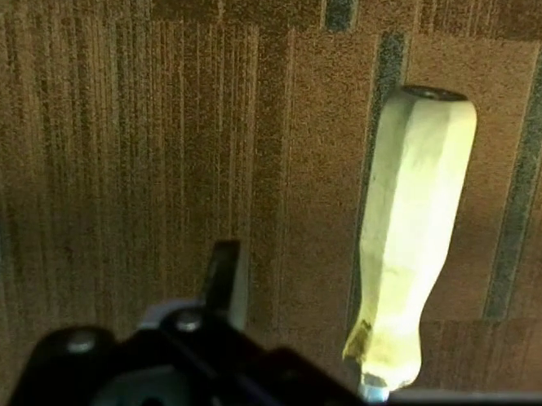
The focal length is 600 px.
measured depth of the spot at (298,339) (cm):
125.0
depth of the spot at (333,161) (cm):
110.3
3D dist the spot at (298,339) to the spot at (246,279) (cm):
18.6
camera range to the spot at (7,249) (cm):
107.7
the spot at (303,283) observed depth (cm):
119.9
